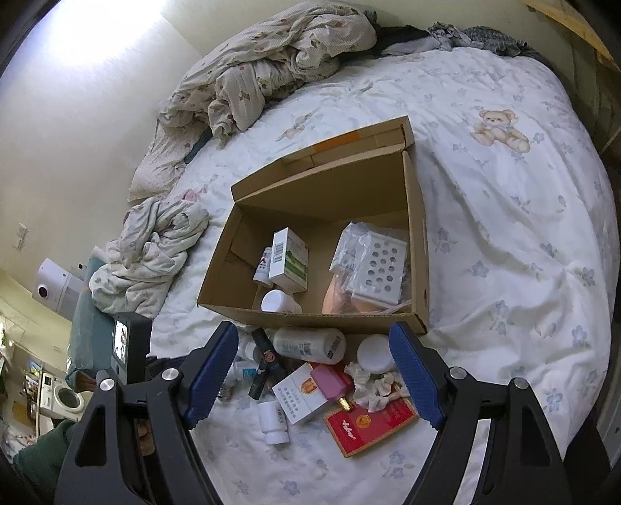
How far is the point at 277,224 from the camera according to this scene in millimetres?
413

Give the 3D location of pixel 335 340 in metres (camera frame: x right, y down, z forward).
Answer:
(0.025, 0.086, 0.227)

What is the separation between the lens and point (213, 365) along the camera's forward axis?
0.280ft

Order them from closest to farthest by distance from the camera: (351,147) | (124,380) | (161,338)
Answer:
(124,380) → (351,147) → (161,338)

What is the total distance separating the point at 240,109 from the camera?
90.6cm

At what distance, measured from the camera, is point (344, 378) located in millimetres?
220

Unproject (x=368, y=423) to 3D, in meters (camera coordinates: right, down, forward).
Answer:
(0.056, 0.165, 0.187)

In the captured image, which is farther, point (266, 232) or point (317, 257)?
point (266, 232)

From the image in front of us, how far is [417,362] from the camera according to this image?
0.082 metres

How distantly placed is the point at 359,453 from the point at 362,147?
46.9cm

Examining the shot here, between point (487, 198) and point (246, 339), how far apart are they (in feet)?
1.200

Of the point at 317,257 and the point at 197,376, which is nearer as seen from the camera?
the point at 197,376

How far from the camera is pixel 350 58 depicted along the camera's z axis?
771mm

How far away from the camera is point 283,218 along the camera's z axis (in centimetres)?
39.3

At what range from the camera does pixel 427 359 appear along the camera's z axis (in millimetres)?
81

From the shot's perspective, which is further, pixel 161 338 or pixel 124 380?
pixel 161 338

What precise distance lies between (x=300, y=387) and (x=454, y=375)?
21.8cm

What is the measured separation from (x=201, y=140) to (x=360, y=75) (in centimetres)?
107.2

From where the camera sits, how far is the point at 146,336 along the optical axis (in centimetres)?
20.2

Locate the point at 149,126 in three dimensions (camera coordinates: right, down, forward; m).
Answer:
(-1.050, -0.827, 1.161)

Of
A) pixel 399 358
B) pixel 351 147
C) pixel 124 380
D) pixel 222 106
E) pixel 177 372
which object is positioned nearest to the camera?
pixel 177 372

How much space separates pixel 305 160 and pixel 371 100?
0.265 metres

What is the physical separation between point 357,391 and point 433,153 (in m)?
0.335
